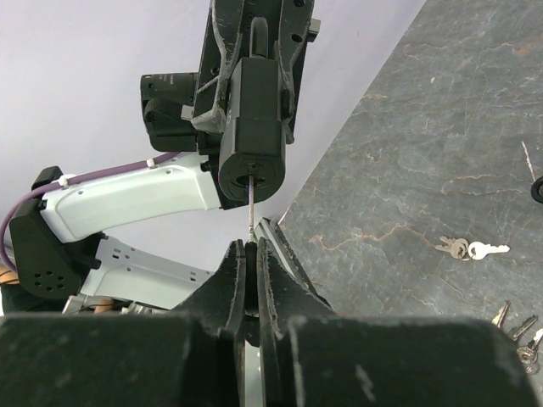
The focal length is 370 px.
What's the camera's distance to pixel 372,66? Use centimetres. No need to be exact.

75 cm

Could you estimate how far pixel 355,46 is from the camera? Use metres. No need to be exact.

0.74 m

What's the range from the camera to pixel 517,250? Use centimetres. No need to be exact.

38 cm

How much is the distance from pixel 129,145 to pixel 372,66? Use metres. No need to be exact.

0.51 m

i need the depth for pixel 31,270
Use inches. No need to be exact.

15 in

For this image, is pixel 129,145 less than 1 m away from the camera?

Yes

